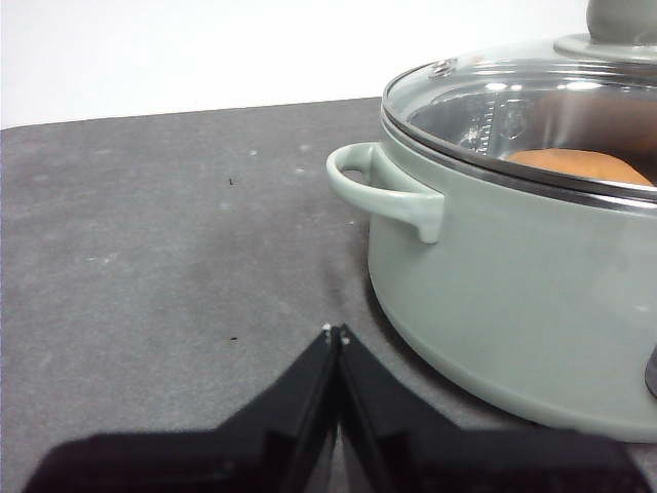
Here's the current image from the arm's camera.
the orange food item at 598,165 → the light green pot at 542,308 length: 0.135m
